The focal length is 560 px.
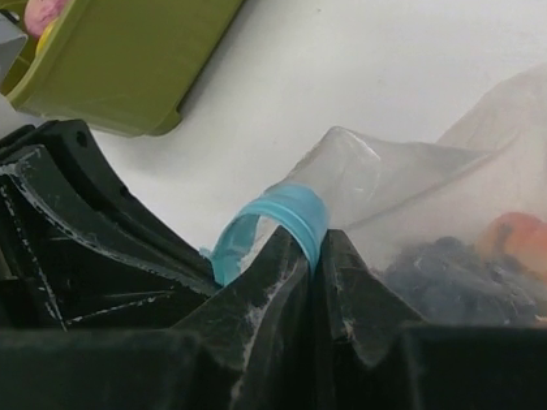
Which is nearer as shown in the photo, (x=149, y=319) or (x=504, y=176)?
(x=149, y=319)

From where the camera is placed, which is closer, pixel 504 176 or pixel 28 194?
pixel 28 194

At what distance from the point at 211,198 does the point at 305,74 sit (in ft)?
0.48

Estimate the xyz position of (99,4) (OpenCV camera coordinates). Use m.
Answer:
(-0.137, -0.160, 0.448)

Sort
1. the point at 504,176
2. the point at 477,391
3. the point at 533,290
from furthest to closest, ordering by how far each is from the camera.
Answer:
1. the point at 504,176
2. the point at 533,290
3. the point at 477,391

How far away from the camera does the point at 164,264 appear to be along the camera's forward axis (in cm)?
25.4

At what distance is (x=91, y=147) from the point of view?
10.57 inches

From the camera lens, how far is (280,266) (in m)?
0.11

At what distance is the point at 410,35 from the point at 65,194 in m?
0.29

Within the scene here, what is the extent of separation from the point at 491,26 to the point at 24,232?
0.33m

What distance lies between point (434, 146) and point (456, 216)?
6.0 cm

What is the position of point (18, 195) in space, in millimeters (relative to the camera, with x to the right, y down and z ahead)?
(-102, -4, 234)

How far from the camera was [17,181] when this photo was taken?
22.8cm

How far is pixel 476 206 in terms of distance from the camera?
347mm

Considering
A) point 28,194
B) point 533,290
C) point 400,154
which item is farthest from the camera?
point 400,154

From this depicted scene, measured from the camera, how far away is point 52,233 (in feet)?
0.80

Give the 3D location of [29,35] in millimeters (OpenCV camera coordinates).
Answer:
(-280, -196, 657)

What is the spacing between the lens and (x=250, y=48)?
0.54 metres

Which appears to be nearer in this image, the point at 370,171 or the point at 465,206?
the point at 465,206

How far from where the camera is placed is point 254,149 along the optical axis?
0.51 m

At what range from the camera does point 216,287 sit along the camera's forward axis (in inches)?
10.21

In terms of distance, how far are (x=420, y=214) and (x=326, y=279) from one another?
10.40 inches

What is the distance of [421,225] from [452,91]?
108 mm
